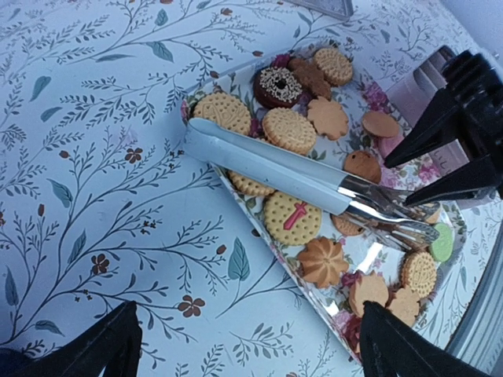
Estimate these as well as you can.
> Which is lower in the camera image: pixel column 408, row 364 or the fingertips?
pixel column 408, row 364
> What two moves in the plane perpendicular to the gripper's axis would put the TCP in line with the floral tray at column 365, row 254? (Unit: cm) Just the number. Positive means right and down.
10.5, 6.5
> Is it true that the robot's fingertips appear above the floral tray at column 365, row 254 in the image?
no
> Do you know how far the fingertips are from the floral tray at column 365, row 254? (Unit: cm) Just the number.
16.6
